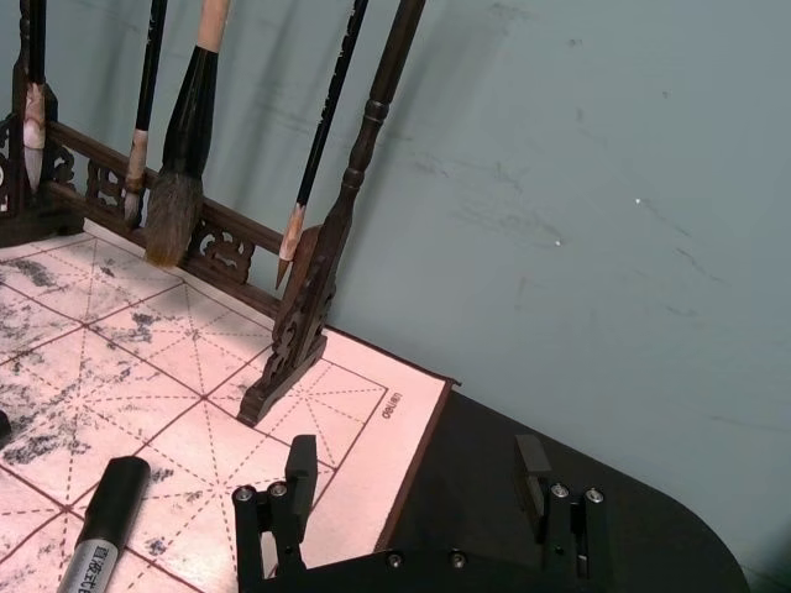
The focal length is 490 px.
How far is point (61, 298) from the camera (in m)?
0.352
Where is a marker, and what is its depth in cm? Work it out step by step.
Position in the image: (114, 505)
Edges: (85, 520), (128, 536)
Span in pixels = √((128 - 85)² + (536 - 520)²) = 46 px
True span ≈ 2.0 cm
Distance = focal length · true span / span in pixels = 490 · 2.0 / 46 = 21.3 cm
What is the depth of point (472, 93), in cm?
36.0
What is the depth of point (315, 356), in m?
0.384
